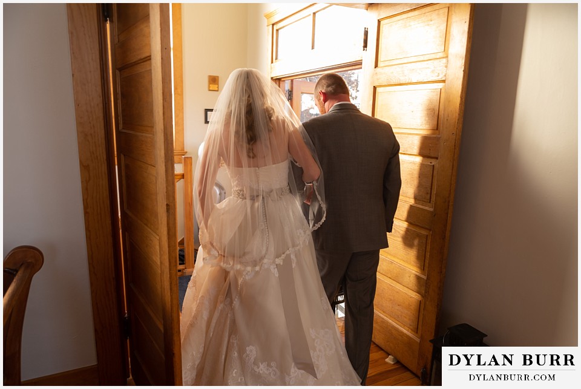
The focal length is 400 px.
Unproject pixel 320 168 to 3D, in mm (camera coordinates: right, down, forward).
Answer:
(148, -128, 1987)

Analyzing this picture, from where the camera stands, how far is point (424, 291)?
2.16 m

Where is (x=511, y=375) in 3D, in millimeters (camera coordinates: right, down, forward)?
(870, 713, 1589)

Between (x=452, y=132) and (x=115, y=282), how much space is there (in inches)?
69.6

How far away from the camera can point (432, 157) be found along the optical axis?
2.05 m

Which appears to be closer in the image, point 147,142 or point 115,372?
point 147,142

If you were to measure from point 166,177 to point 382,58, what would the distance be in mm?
1531

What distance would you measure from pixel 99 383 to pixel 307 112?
277cm

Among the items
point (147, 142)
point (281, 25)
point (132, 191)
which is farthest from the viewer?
point (281, 25)

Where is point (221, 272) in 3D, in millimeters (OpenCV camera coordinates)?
(-319, 360, 1856)

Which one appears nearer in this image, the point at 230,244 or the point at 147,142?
the point at 147,142

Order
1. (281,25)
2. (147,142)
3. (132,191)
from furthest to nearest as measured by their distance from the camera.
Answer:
(281,25)
(132,191)
(147,142)

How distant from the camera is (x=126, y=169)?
1.80 meters

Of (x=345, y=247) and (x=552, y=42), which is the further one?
(x=345, y=247)

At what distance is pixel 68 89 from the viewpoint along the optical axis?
172 centimetres

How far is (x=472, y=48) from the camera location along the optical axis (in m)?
1.98

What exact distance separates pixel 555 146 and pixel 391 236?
3.20 ft

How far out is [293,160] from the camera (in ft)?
6.63

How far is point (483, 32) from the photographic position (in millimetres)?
1916

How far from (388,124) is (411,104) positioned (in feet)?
0.58

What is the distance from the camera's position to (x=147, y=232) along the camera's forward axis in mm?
1574

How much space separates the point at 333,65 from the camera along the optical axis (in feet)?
9.99

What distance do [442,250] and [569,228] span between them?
1.83 ft
